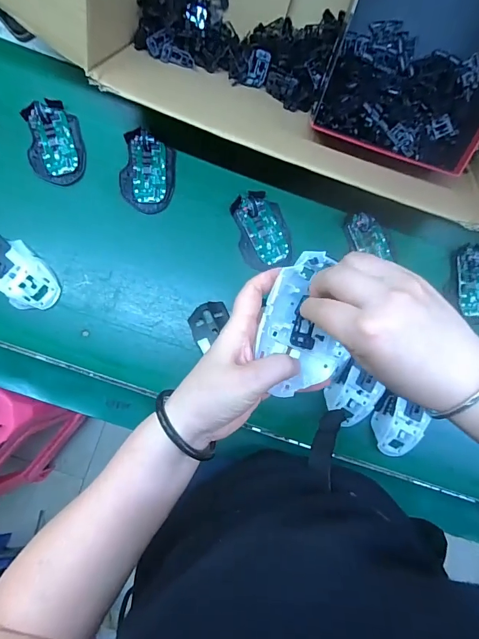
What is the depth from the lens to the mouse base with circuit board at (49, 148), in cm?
52.3
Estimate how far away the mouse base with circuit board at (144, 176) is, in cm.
52.9
